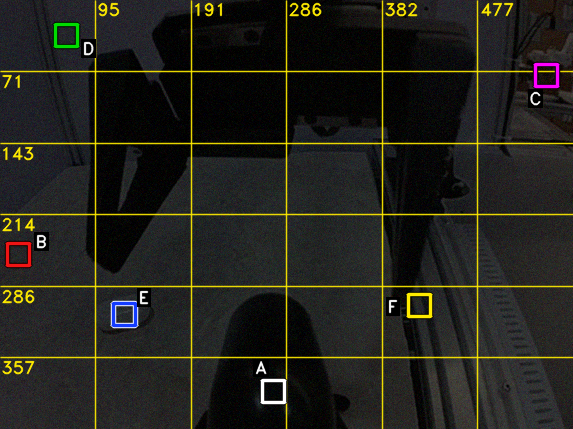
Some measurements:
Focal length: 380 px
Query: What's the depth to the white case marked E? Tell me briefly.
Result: I'd estimate 0.388 meters.
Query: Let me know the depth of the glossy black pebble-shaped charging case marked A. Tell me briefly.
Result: 0.063 meters.
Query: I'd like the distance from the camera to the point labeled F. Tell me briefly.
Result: Maybe 0.401 meters.
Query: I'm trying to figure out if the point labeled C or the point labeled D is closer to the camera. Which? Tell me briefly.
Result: The point labeled D, I think.
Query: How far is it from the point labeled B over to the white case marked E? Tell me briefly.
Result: I get 0.303 meters.
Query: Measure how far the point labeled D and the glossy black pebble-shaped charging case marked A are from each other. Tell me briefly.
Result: I'd say 0.957 meters.
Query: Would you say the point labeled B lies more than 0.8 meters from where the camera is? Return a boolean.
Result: false
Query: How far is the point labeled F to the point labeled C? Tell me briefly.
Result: I'd say 1.124 meters.
